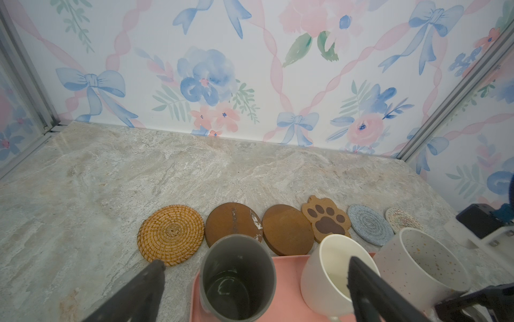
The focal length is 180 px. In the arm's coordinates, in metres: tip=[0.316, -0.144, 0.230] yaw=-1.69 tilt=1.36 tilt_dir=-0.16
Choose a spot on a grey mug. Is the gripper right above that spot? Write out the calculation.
Grey mug: pixel (237, 275)
Spot straight below the gripper: below the picture
Gap right in the picture ≈ 0.021 m
Gap up in the picture ≈ 0.076 m
Picture right, in the arm's axes = (cos(yaw), sin(yaw)) = (cos(-1.69), sin(-1.69)) = (-0.119, -0.993)
Picture up, in the arm's axes = (-sin(yaw), cos(yaw)) = (0.993, -0.119)
Move = gap right × picture right + gap up × picture up = 0.021 × (-0.119, -0.993) + 0.076 × (0.993, -0.119) = (0.073, -0.030) m
Goal = tip + move = (0.316, -0.144) + (0.073, -0.030) = (0.389, -0.174) m
Distance to move = √(0.073² + (-0.030)²) = 0.079 m
Lined up (within 0.02 m)? 0.079 ≥ 0.02, so no
